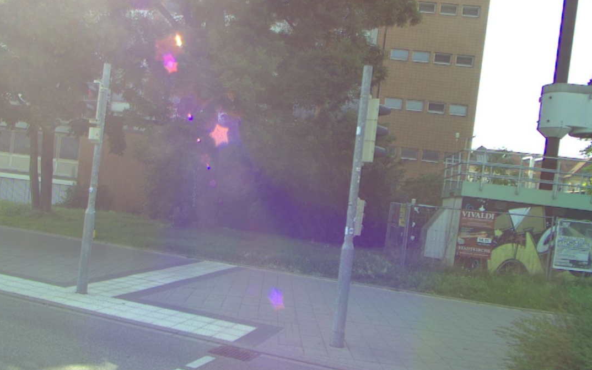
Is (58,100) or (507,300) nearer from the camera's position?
(507,300)

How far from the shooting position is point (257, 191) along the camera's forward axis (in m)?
23.1

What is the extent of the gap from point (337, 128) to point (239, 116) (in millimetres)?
3498

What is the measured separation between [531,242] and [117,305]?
39.9 feet

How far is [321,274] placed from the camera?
43.4ft

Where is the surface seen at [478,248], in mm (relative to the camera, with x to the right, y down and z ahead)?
(4712, 1638, 14917)

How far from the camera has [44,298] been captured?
24.6ft

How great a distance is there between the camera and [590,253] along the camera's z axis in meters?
14.7

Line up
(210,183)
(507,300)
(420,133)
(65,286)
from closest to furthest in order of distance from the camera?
(65,286), (507,300), (210,183), (420,133)

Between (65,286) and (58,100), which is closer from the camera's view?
(65,286)

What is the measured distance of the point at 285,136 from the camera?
16.9 meters

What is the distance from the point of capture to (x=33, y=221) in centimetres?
1731

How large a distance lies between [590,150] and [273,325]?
136 feet

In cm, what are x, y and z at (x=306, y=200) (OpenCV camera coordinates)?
(37, 65, 2276)

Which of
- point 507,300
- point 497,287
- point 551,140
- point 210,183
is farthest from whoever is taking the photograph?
point 551,140

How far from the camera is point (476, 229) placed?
15.0 metres

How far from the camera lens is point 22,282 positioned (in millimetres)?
8367

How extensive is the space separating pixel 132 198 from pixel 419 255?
709 inches

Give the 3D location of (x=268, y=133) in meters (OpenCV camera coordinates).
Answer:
(-0.87, -1.46, 16.46)

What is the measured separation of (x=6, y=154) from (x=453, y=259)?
85.5 feet

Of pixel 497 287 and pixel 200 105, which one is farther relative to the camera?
pixel 200 105

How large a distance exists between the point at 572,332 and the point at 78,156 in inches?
1130

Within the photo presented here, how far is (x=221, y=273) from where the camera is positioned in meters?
11.8
